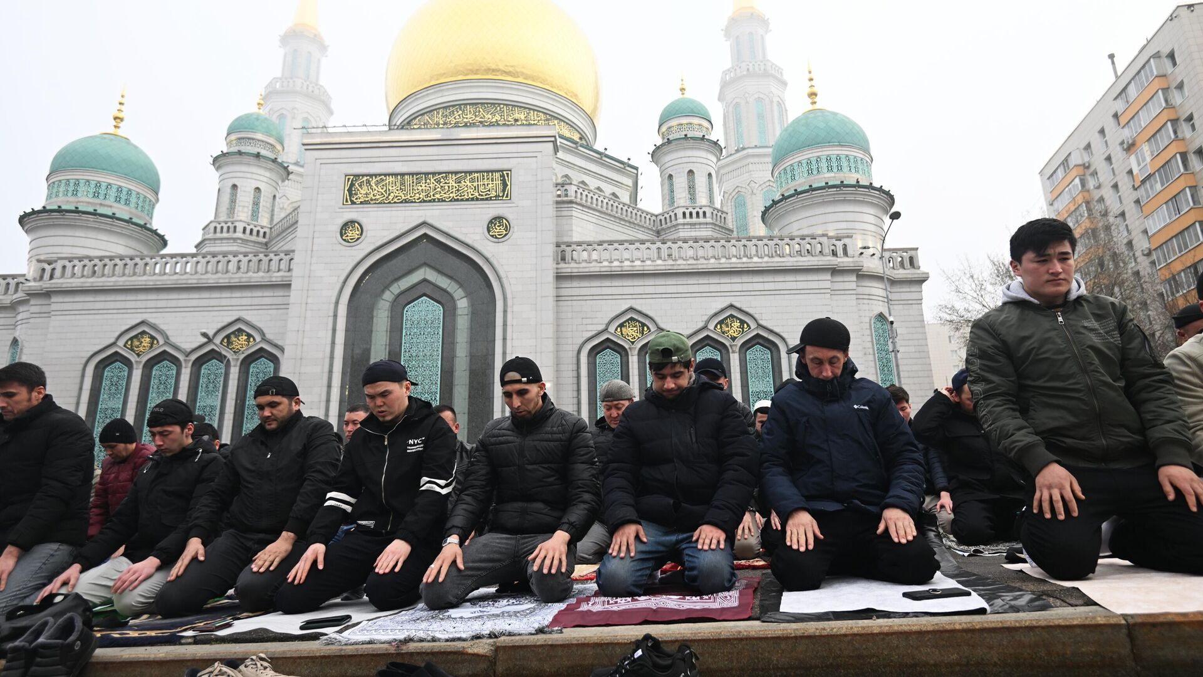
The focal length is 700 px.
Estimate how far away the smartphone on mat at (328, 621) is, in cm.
330.5
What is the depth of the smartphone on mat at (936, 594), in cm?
283.6
